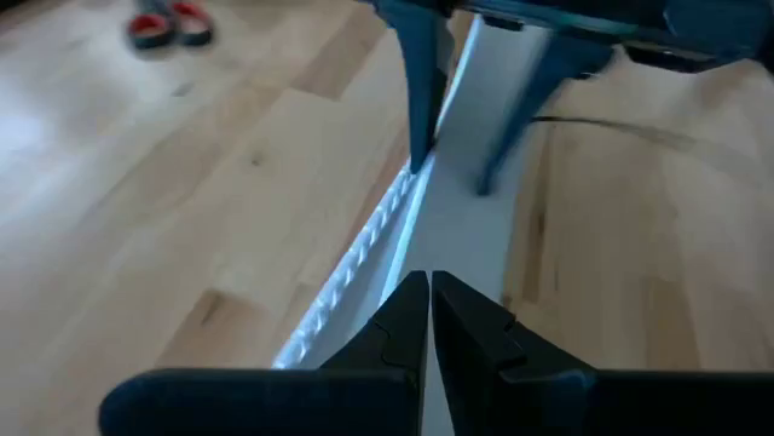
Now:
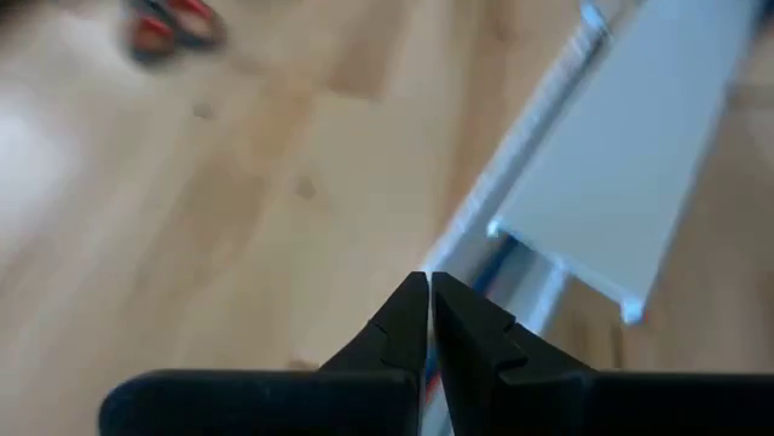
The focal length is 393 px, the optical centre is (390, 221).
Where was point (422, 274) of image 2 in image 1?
on the gripper
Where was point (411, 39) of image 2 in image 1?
[376, 60]
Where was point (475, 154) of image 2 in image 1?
hidden
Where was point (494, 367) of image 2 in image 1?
on the gripper
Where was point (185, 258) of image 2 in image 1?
[137, 201]
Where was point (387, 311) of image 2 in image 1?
on the gripper
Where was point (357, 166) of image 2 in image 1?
[306, 149]
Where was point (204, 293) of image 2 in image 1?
[148, 230]
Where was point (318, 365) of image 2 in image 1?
[235, 297]
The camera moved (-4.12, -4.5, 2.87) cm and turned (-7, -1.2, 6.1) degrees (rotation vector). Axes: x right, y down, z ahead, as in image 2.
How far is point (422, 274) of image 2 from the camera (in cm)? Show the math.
In image 1: it moves with the camera, so can't triangulate
Depth by eye ≈ 10.3 cm
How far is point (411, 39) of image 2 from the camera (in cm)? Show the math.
In image 1: (376, 60)
Lens distortion: small
With the camera's turn undone = (376, 60) rotated by (7, 1.2, -6.1) degrees = (363, 3)
Parallax in x = 363 - 411 = -48 px
Pixels from centre = 363 - 390 = -27 px
Depth = (focal length * move right - pixels from centre * move ahead) / parallax = (393 * (-4.12) - (-27) * 2.87) / (-48) = (-1619.16 - (-77.49)) / (-48) = -1541.67 / (-48) = 32.1 cm
